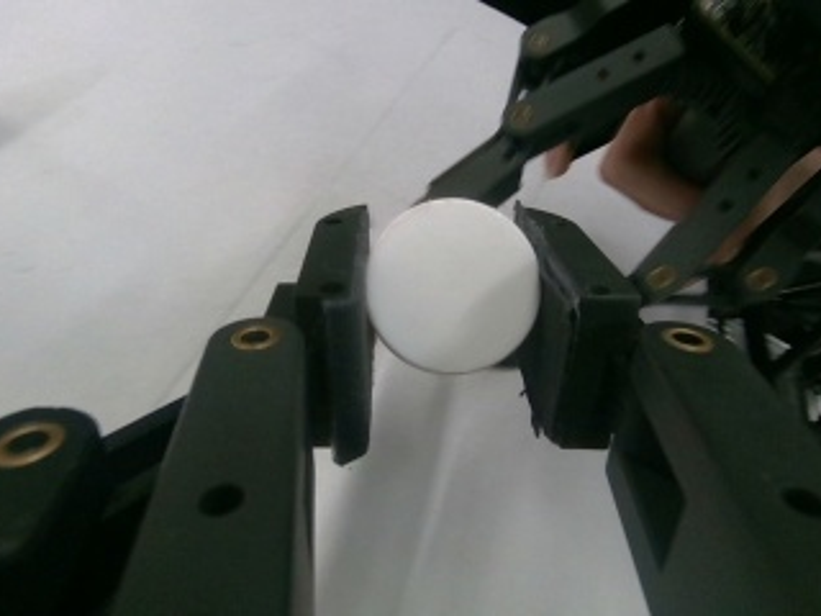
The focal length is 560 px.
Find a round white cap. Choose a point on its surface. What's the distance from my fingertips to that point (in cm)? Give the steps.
Where the fingertips would meet: pixel (427, 283), depth ≈ 10.8 cm
Round white cap: pixel (452, 263), depth ≈ 9.8 cm
Ahead = object depth − fingertip depth = 9.8 − 10.8 = -1.0 cm
Right of the fingertips ≈ 0.4 cm
Down from the fingertips ≈ -0.3 cm
Total distance = √(ahead² + right² + down²) = √((-1.0)² + 0.4² + (-0.3)²) = 1.1 cm
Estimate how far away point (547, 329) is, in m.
0.094
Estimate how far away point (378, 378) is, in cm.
20.3
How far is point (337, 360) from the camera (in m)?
0.085
